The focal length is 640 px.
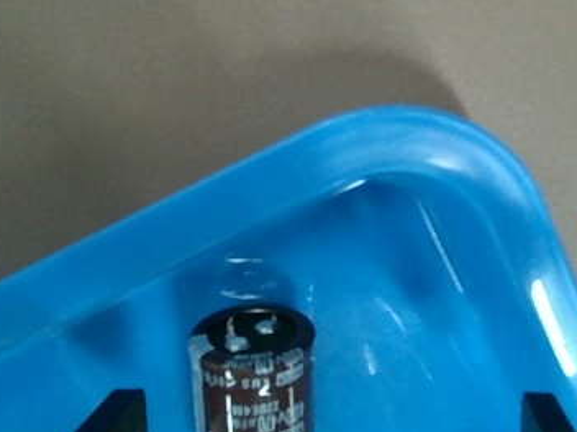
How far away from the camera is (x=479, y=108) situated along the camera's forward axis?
15.5 centimetres

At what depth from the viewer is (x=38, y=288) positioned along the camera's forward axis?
13.7cm

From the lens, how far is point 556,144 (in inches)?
6.21

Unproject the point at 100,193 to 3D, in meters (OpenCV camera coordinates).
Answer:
(-0.045, -0.006, 0.163)

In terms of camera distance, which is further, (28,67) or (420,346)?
(420,346)

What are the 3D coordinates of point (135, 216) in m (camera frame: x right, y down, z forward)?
(-0.030, 0.000, 0.133)

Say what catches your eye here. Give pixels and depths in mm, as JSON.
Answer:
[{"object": "dark-brown capacitor", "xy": [256, 416], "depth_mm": 152}]

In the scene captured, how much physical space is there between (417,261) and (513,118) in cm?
4.5

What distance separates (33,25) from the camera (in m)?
0.150

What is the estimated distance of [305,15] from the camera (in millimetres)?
148

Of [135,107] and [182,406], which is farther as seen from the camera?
[182,406]

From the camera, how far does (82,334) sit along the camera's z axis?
0.567 feet

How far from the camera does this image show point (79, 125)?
0.157 metres

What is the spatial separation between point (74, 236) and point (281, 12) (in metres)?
0.076

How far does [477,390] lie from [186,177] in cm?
10.3

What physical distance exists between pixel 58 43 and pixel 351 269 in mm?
89

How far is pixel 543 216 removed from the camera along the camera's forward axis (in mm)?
131
